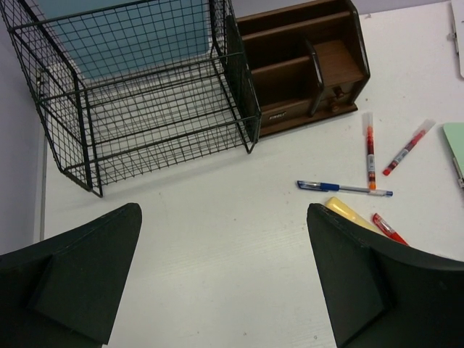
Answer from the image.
For 'the gripper does not have the blue pen near (305,185) on its ___ side' to be accurate in the camera view, which word goes in the blank, left or right?
A) right
B) left
B) left

Would the blue pen near (305,185) have to move leftward in the picture to reach its centre?
A) no
B) yes
B) yes

